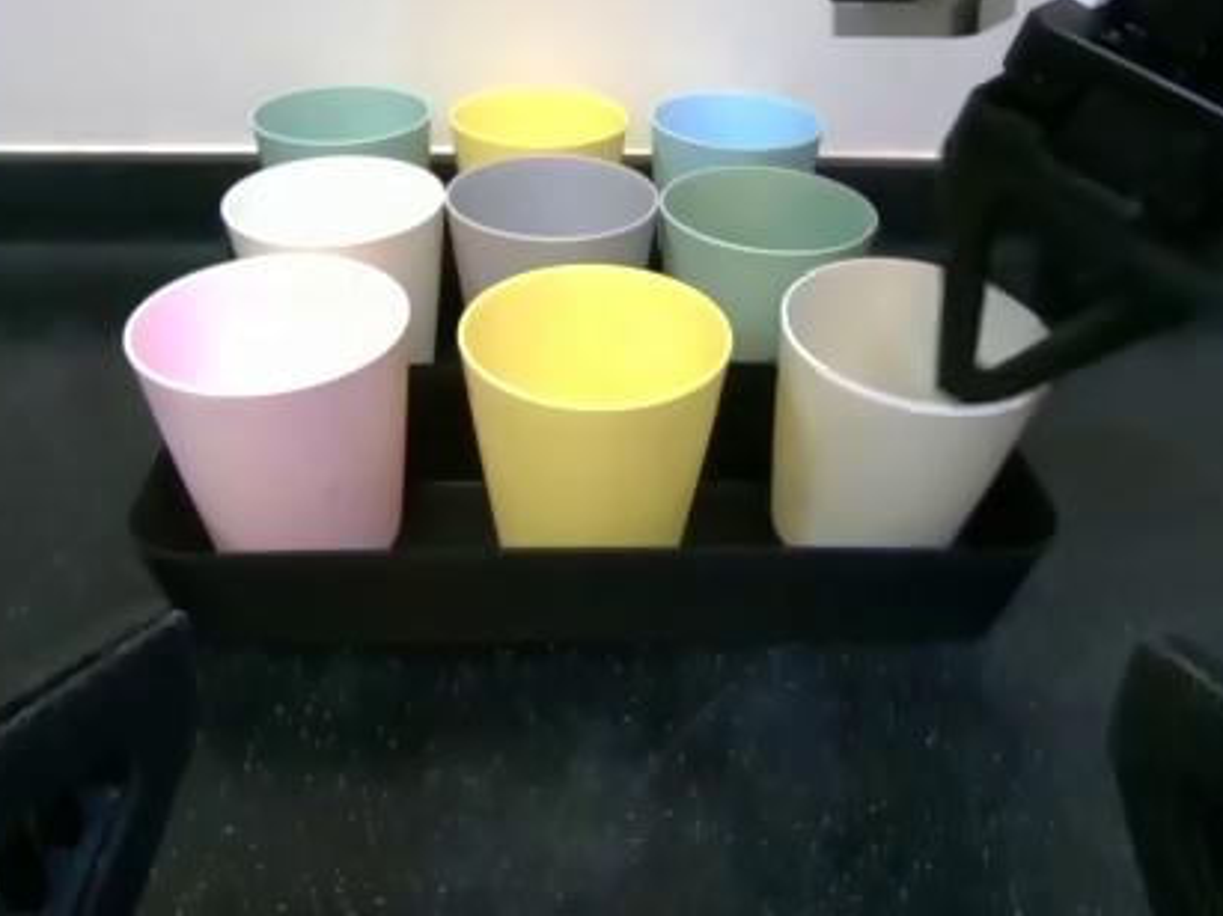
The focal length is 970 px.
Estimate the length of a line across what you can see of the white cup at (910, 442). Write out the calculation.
Real size ≈ 8.8 cm
Edge pixels: (910, 260), (910, 545)
Size in the image = 545 - 260 = 285 px
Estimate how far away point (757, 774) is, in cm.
26.1
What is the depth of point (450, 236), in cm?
38.0
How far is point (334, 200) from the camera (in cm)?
36.8
